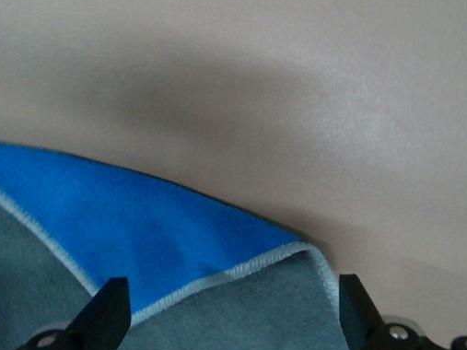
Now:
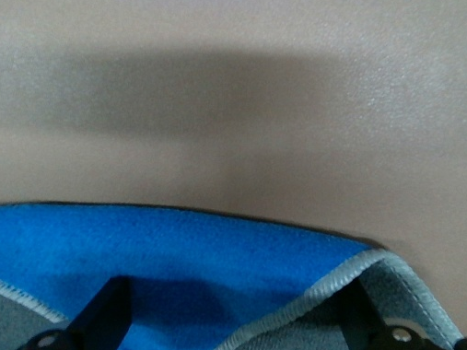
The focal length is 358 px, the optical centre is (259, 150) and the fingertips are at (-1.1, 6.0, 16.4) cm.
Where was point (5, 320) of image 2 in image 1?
[9, 238]
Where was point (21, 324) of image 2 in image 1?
[21, 245]
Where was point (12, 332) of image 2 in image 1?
[12, 249]
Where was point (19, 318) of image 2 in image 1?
[21, 239]
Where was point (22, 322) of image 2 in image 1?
[23, 243]
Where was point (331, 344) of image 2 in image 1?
[257, 308]
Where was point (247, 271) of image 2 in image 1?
[211, 237]
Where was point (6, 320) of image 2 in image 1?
[10, 238]
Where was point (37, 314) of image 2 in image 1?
[37, 239]
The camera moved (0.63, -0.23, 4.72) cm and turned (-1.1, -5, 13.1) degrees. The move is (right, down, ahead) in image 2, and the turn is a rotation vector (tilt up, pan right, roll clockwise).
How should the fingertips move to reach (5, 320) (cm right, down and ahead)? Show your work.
Same point in image 1: (9, 238)
Lens distortion: small
With the camera's turn undone = (9, 238) rotated by (1.1, 5, -13.1) degrees = (77, 274)
Shift in x = 77 − 5 = 72 px
Pixels from centre = 77 − 259 = -182 px
Depth = (focal length × move right − pixels from centre × move ahead) ÷ shift = (358 × 0.63 − (-182) × 4.72) ÷ 72 = (225.54 − (-859.04)) ÷ 72 = 1084.58 ÷ 72 = 15.1 cm
Right of the camera ≈ -10.9 cm
Down from the camera ≈ 7.2 cm
From the fingertips = (right, down, depth) − fingertips = (-10.9, 7.2, 15.1) − (-1.1, 6.0, 16.4) = (-9.8, 1.2, -1.3) cm
Between the fingers? no
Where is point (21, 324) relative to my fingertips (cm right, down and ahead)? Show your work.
Same point in image 1: (21, 245)
Lens distortion: small
With the camera's turn undone = (21, 245) rotated by (1.1, 5, -13.1) degrees = (90, 278)
Shift in x = 90 − 21 = 69 px
Pixels from centre = 90 − 259 = -169 px
Depth = (focal length × move right − pixels from centre × move ahead) ÷ shift = (358 × 0.63 − (-169) × 4.72) ÷ 69 = (225.54 − (-797.68)) ÷ 69 = 1023.22 ÷ 69 = 14.8 cm
Right of the camera ≈ -10.0 cm
Down from the camera ≈ 7.3 cm
From the fingertips = (right, down, depth) − fingertips = (-10.0, 7.3, 14.8) − (-1.1, 6.0, 16.4) = (-8.9, 1.3, -1.6) cm
Between the fingers? no
